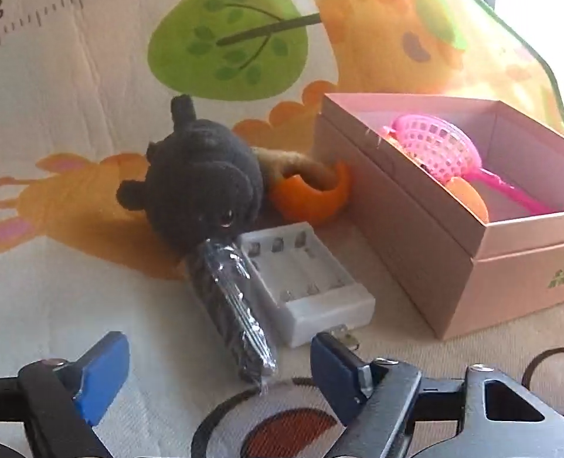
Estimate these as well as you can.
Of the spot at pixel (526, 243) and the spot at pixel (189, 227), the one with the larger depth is the spot at pixel (189, 227).
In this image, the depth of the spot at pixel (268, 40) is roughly 41.0 cm.
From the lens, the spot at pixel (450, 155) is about 30.1 cm away.
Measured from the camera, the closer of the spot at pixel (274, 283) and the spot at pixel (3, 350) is the spot at pixel (3, 350).
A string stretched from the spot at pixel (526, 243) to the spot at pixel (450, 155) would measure 13.0 cm.
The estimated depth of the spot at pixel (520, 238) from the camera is 18.2 cm.
